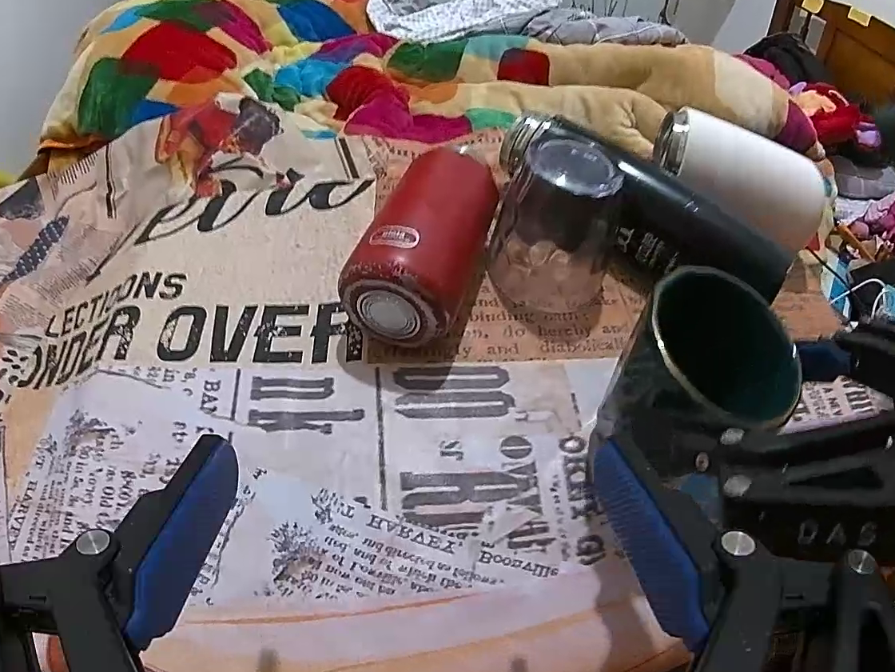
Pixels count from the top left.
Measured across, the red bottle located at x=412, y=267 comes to 0.056 m.
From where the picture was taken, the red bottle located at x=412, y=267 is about 0.215 m away.
